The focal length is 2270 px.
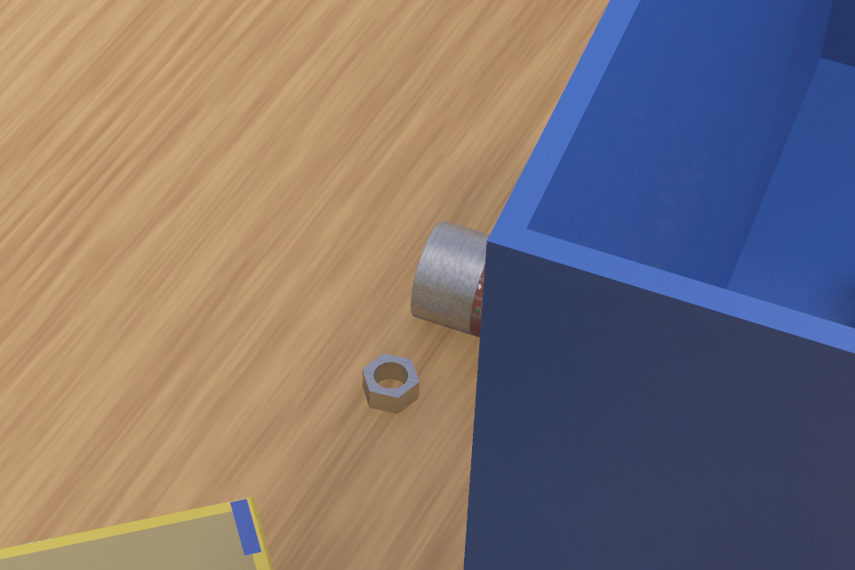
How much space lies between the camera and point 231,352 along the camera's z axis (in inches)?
22.89

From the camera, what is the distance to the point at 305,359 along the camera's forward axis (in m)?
0.580

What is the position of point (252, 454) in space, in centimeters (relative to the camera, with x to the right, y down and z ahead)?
(-4.3, 4.2, 56.0)

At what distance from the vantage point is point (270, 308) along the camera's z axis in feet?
1.940

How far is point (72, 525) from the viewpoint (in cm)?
54.4

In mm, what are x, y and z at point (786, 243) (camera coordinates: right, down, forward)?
(96, -11, 608)

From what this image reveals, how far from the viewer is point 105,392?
0.572 m

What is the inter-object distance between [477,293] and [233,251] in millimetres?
74

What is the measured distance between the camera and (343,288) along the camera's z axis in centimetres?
59.7

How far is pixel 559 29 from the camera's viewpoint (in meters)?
0.666

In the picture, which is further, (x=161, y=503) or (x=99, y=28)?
(x=99, y=28)

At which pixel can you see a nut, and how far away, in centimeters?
[390,371], 57.5 centimeters

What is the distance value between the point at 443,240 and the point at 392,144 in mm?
66

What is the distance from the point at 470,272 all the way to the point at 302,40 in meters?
0.122

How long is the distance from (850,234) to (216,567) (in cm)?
23.4

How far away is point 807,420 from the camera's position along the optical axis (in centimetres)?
31.2

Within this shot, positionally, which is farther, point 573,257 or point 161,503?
point 161,503
